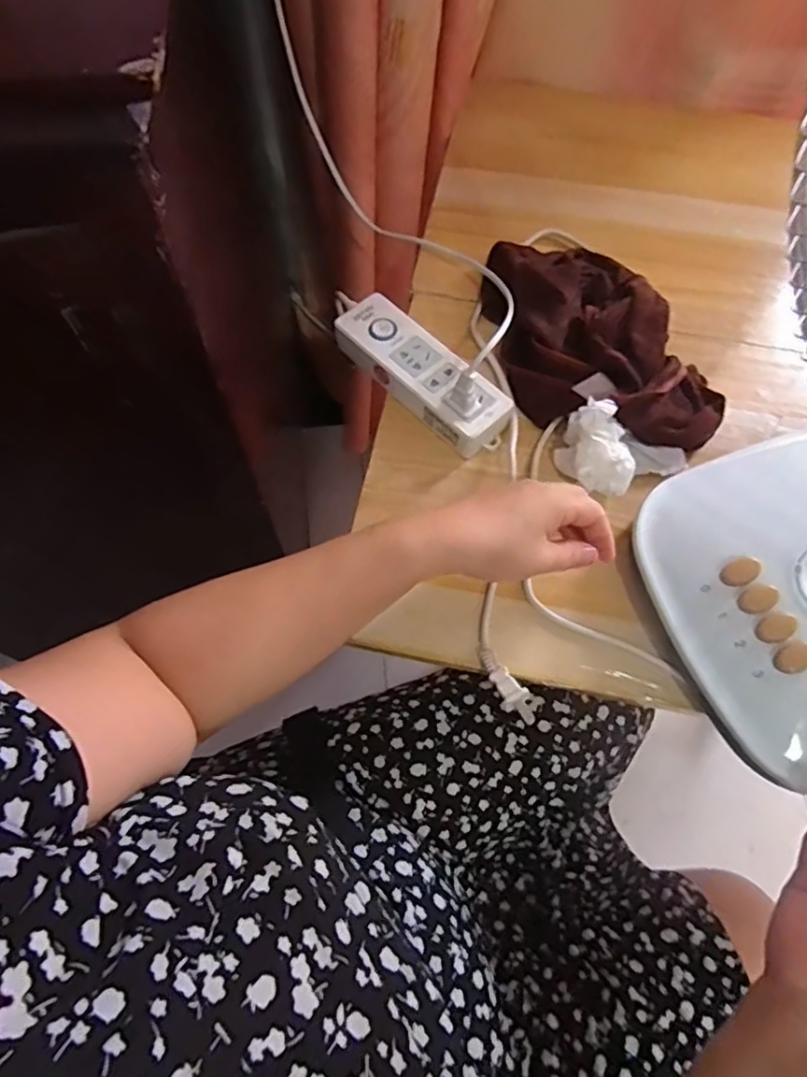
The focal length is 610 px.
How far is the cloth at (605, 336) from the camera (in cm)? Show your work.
Opposite edges: (511, 393), (722, 394)
Real size ≈ 18.3 cm
Size in pixels = sqrt((722 - 511)^2 + (394 - 393)^2) = 211 px
Distance = focal length * real size / size in pixels = 610 * 18.3 / 211 = 52.9 cm
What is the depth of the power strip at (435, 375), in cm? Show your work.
Opposite edges: (347, 309), (496, 438)
Real size ≈ 17.1 cm
Size in pixels = sqrt((496 - 347)^2 + (438 - 309)^2) = 197 px
Distance = focal length * real size / size in pixels = 610 * 17.1 / 197 = 52.9 cm
